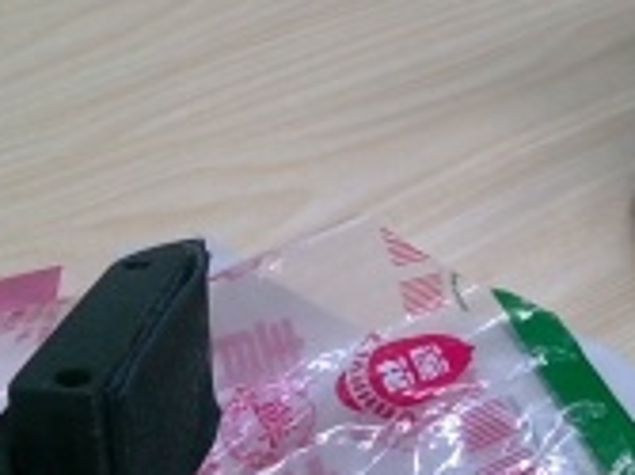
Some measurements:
<question>what depth is point <180, 112> at
Options: 44.5cm | 20.1cm | 66.2cm | 29.9cm</question>
<answer>29.9cm</answer>
<question>Estimate the extra distance from the camera to point <138, 36> compared with point <20, 237>.
Options: 1.8cm | 3.7cm | 7.3cm</question>
<answer>7.3cm</answer>
<question>Work out whether point <100, 207> or point <81, 461> is the more distant one.
Options: point <100, 207> | point <81, 461></question>
<answer>point <100, 207></answer>
<question>Is point <153, 191> or is point <77, 370> the farther one from the camera?
Options: point <77, 370> | point <153, 191></question>
<answer>point <153, 191></answer>
<question>How far is it from point <180, 112> over to point <100, 207>?
Options: 7.8cm | 3.4cm | 5.1cm | 11.9cm</question>
<answer>5.1cm</answer>
